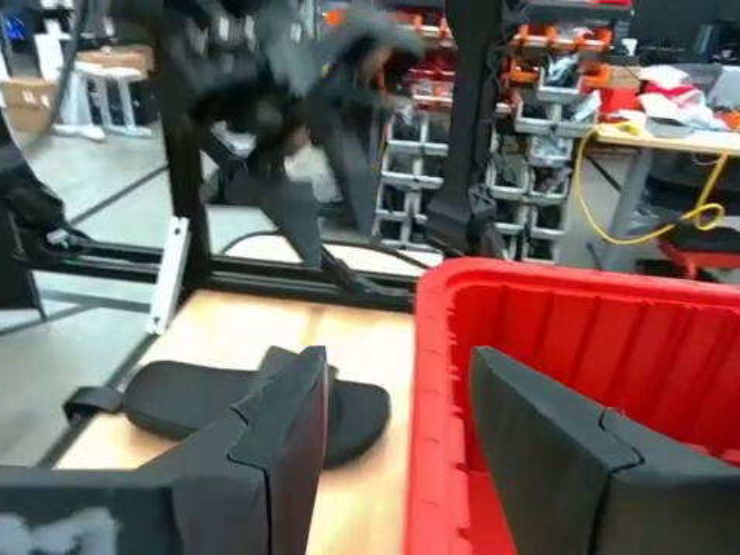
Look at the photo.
Input: what's the real distance pixel (629,245) to pixel (309,284)
No need to be exact.
Output: Around 2297mm.
Input: what's the real distance pixel (114,99) to pixel (713,400)
No need to be exact.
Output: Around 4537mm.
Input: what's the real distance pixel (662,386) to pixel (216,517)
No need to be exact.
Output: Around 413mm.
Input: Are the camera and pixel (309,284) separated by more than 300mm? (Y/N)
Output: Y.
Input: Determine whether pixel (114,99) or pixel (252,301) is closer to the camera.
Output: Pixel (252,301).
Input: Determine whether pixel (713,400) is positioned farther from the camera than pixel (216,517). (Y/N)
Output: Y.
Input: Where along the depth axis is pixel (629,245), counting from the camera? No need to be exact.
Output: Around 2515mm.
Input: How far into the scene is pixel (662,386), counting from the camera? No need to be exact.
Output: Around 379mm.
